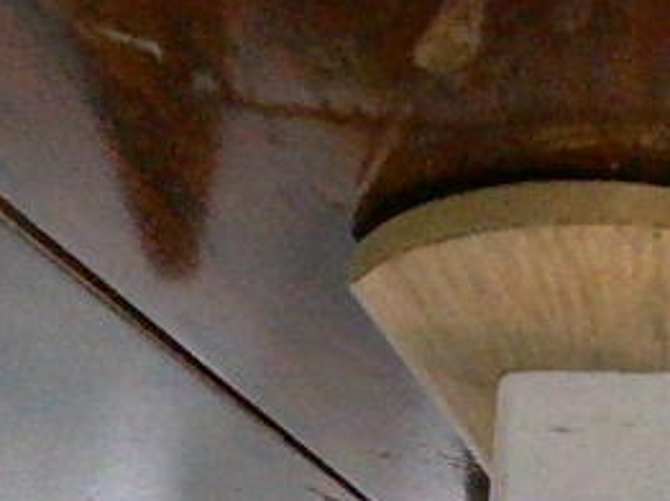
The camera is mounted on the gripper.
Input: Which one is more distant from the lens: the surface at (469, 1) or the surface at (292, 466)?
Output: The surface at (292, 466)
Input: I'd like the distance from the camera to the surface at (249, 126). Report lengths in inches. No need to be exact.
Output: 2 inches
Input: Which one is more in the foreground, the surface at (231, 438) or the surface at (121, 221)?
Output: The surface at (121, 221)
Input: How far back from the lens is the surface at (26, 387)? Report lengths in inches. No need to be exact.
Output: 4 inches
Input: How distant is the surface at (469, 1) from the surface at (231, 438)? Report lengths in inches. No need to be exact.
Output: 3 inches
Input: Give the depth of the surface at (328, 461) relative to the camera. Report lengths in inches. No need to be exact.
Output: 5 inches
